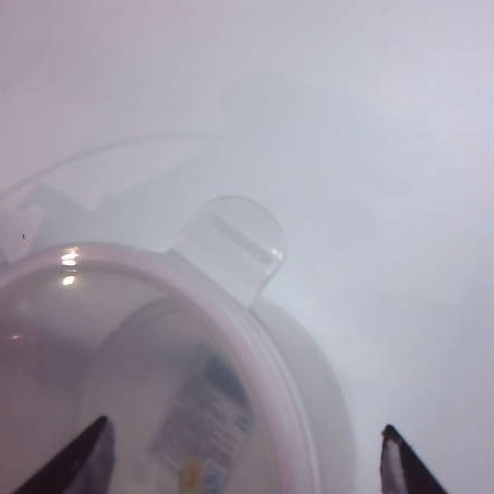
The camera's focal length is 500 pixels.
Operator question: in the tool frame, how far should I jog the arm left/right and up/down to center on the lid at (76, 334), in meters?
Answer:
left: 0.106 m; down: 0.102 m
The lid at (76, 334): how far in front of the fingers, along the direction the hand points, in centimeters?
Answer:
13.0 cm
